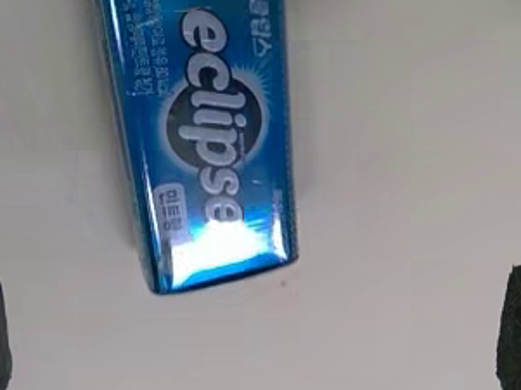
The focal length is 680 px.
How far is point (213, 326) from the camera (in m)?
0.19
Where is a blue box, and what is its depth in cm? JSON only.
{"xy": [189, 13], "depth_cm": 12.2}
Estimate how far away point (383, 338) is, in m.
0.22
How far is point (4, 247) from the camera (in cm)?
15.6
